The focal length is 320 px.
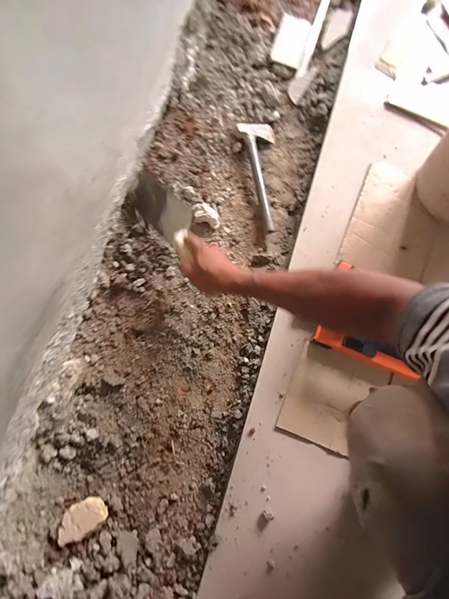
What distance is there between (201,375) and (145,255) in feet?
0.859

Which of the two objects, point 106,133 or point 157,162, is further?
point 157,162

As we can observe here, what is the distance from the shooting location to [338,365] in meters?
0.600

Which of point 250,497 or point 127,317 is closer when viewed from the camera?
point 250,497

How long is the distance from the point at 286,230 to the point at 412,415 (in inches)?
19.65

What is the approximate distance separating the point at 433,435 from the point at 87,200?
507mm

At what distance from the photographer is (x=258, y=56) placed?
76.1cm

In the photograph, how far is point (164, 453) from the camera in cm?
56.9

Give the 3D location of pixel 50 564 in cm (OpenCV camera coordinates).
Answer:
(-28.6, 43.4, 51.9)

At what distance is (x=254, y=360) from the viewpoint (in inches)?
23.88

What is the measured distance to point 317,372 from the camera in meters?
0.599

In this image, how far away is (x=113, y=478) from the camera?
565mm

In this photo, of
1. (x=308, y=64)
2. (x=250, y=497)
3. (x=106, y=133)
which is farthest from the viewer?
(x=308, y=64)

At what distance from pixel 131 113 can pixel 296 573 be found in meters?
0.812

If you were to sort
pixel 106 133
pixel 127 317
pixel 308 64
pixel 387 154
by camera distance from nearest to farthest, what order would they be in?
pixel 106 133, pixel 127 317, pixel 387 154, pixel 308 64

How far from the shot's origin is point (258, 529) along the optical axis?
0.537 meters

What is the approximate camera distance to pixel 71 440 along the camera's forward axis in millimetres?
561

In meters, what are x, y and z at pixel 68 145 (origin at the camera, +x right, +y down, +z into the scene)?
(-0.193, -0.191, 0.393)

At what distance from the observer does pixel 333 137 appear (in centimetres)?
68.7

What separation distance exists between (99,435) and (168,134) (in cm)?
63.0

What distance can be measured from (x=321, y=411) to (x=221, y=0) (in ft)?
3.174

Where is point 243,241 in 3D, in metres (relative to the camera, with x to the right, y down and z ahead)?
(0.039, -0.121, 0.670)

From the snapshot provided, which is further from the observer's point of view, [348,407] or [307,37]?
[307,37]
